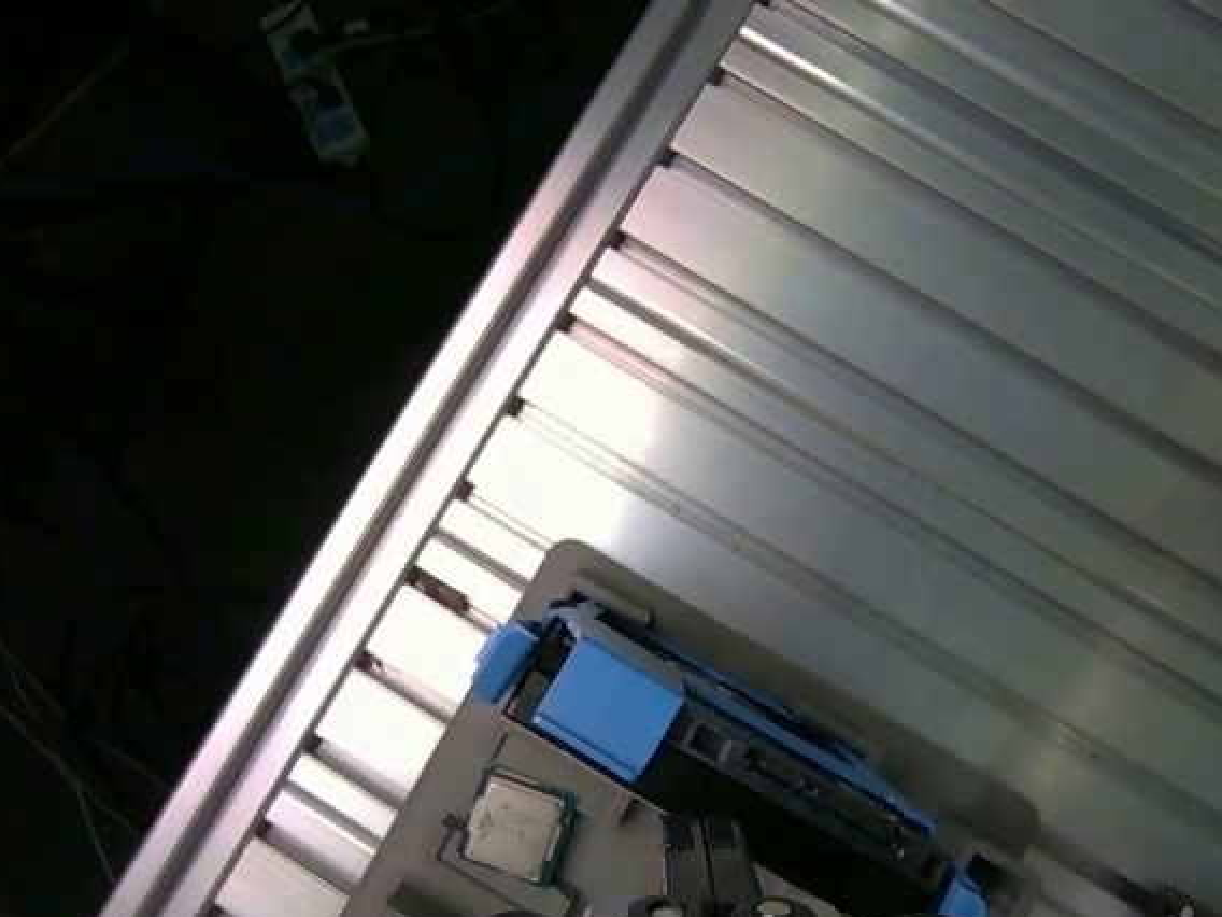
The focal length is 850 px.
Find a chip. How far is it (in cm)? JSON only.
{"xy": [519, 819], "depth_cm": 31.7}
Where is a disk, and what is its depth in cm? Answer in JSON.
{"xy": [700, 722], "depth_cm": 18.4}
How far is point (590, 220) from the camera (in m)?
0.344
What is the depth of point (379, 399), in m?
1.141
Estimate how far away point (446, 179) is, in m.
1.148
